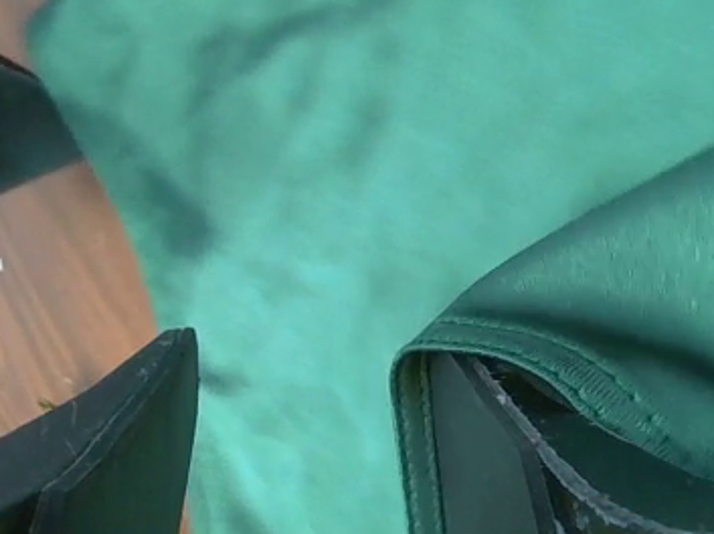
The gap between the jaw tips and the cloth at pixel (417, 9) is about 9 centimetres.
